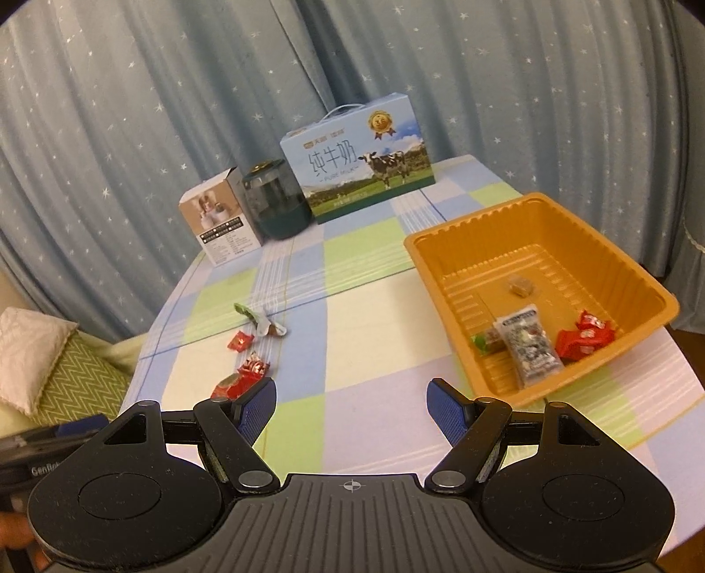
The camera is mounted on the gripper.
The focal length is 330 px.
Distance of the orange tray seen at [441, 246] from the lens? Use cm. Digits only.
41.7

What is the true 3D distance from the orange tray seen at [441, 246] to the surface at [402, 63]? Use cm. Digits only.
58.4

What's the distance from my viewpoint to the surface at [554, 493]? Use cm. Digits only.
4.6

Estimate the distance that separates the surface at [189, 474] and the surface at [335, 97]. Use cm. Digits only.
87.2

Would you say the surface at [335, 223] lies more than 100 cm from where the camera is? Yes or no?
No

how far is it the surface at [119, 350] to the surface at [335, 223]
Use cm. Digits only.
103.7

